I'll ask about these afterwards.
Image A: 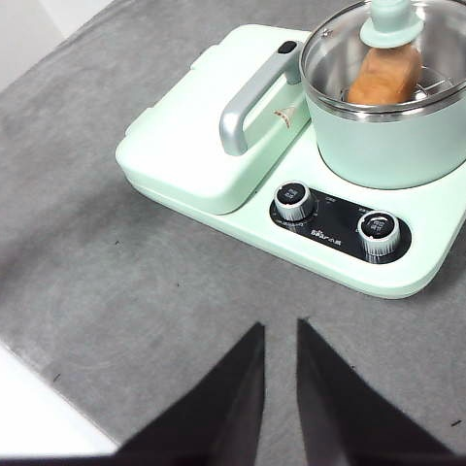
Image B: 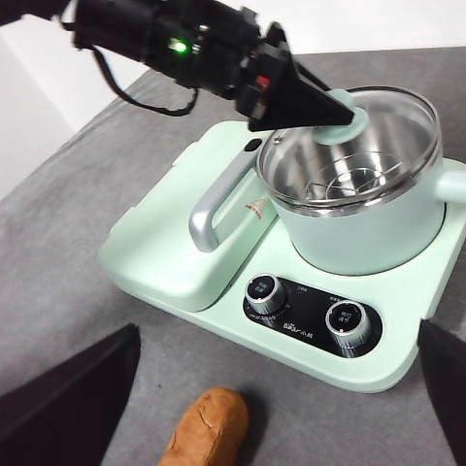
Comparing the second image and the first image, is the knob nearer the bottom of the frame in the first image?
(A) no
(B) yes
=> A
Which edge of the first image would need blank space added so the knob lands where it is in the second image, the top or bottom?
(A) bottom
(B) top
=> B
